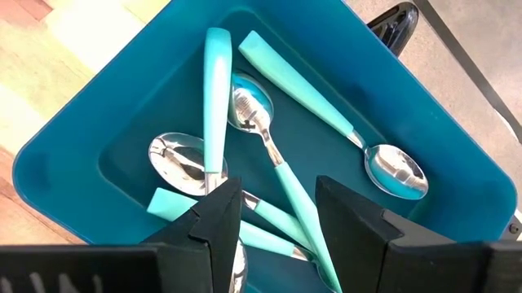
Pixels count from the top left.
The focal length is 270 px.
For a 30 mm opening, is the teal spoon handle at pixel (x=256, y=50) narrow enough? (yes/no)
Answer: yes
